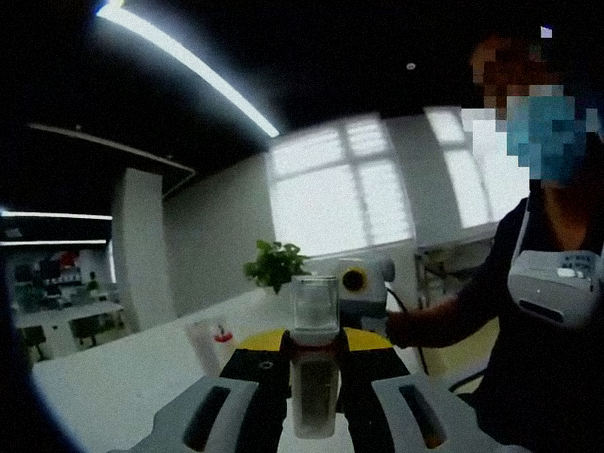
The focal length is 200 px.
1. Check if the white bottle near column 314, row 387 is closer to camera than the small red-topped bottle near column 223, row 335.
Yes
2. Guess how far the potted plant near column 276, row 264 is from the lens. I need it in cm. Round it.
Roughly 100 cm
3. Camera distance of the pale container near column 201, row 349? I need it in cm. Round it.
Roughly 28 cm
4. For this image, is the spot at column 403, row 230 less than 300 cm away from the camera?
Yes
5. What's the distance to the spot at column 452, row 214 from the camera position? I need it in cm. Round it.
Roughly 201 cm
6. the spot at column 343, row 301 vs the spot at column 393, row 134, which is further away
The spot at column 393, row 134
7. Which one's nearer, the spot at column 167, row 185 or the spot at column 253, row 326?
The spot at column 253, row 326
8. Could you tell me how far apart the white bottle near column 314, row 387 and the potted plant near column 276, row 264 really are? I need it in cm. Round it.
Roughly 92 cm
